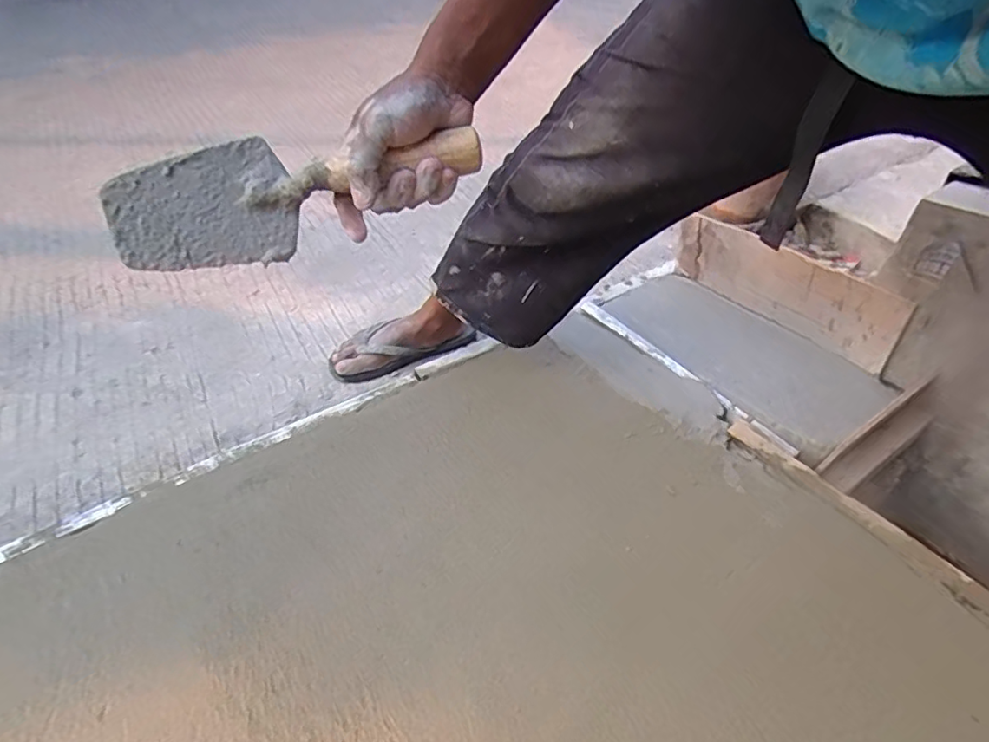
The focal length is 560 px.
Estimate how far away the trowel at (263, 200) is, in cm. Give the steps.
Edges: (99, 195), (482, 166)
Physical span ≈ 29.9 cm
Apparent span = √((482 - 99)² + (195 - 166)²) = 384 px
Depth = focal length · physical span / apparent span = 560 · 29.9 / 384 = 43.6 cm
